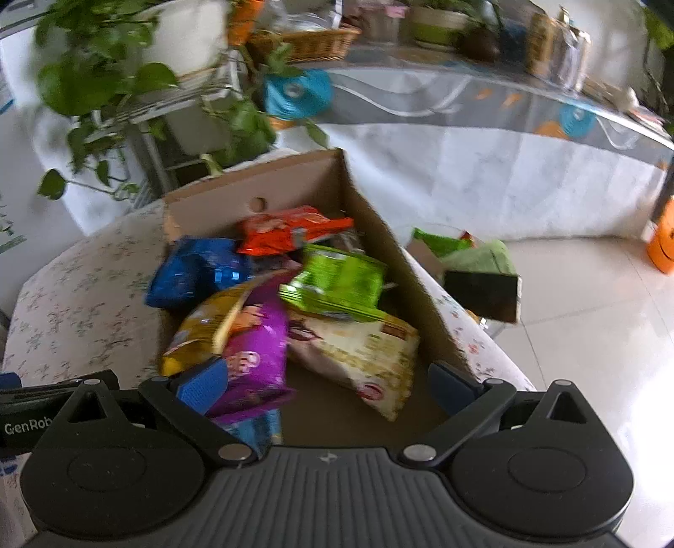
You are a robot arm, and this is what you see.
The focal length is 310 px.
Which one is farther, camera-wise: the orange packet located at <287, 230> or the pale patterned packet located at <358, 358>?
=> the orange packet
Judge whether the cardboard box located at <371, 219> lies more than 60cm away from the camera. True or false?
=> false
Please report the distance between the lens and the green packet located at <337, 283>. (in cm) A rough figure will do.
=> 22cm
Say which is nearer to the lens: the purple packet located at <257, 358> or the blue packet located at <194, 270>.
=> the purple packet
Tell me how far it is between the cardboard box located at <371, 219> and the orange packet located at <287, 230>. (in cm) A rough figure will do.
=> 8cm
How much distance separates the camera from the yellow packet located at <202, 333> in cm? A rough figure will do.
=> 17cm
